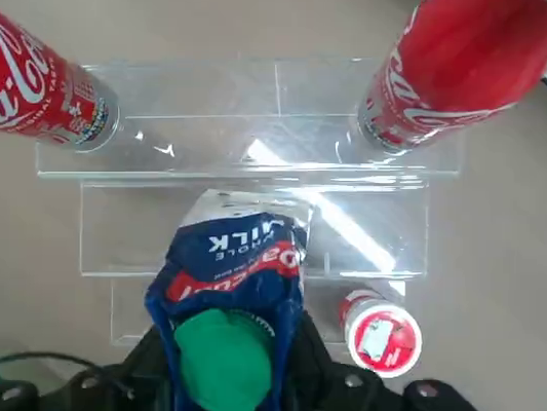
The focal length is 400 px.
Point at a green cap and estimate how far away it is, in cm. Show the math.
Pixel: (225, 345)
Endpoints: (181, 362), (270, 362)
Apparent size = 270 - 181 = 89 px
True size ≈ 2.5 cm
Distance from the camera = focal length · true size / apparent size = 400 · 2.5 / 89 = 11.2 cm
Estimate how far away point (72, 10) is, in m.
0.43
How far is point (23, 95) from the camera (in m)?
0.17
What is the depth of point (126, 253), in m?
0.42
